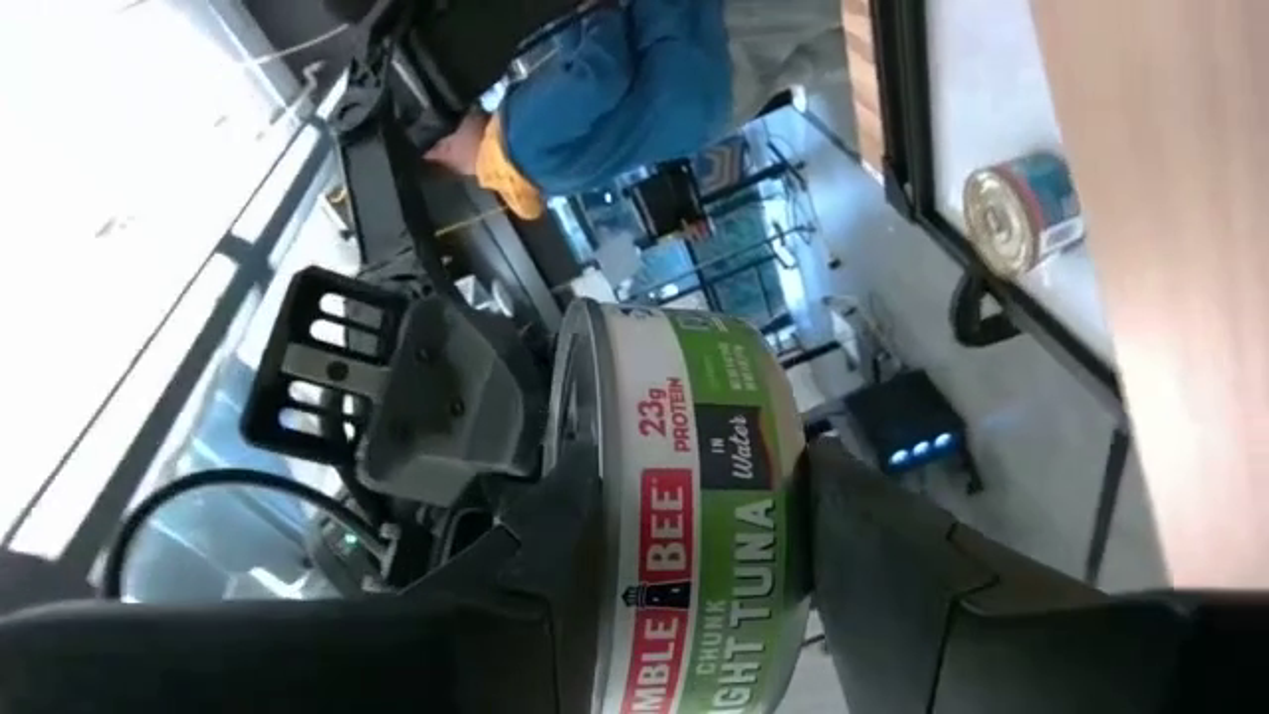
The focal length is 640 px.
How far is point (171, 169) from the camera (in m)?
3.141
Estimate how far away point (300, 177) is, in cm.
364.3
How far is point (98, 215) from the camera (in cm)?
278.5
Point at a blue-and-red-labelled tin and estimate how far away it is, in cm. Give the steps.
Position in the image: (1024, 219)
Endpoints: (1006, 161), (1038, 263)
Apparent size = sqrt((1038 - 1006)**2 + (263 - 161)**2) = 107 px
Actual size ~ 7.6 cm
Distance = focal length * actual size / apparent size = 640 * 7.6 / 107 = 45.5 cm
